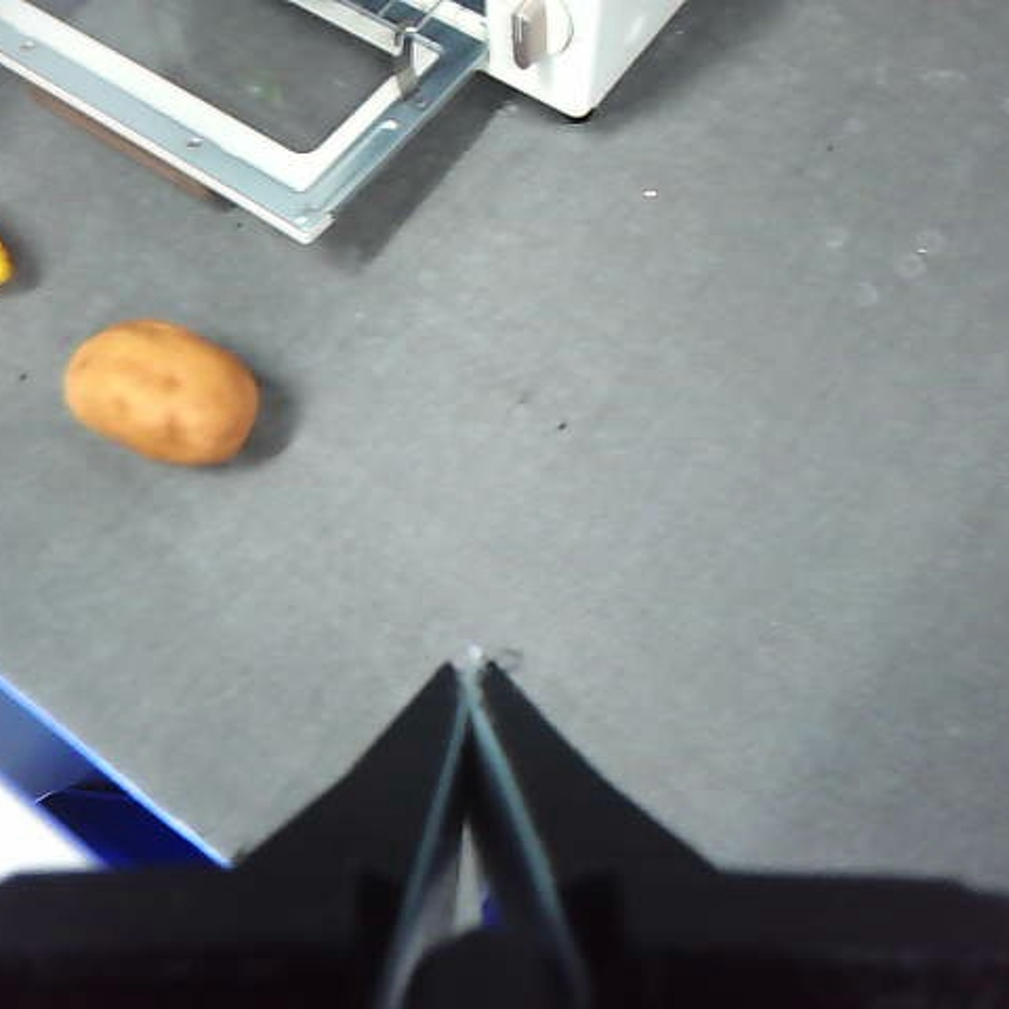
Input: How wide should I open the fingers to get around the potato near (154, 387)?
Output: 6.1 centimeters
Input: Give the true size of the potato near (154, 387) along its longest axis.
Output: 8.5 centimeters
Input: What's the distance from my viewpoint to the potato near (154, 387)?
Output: 42.7 centimeters
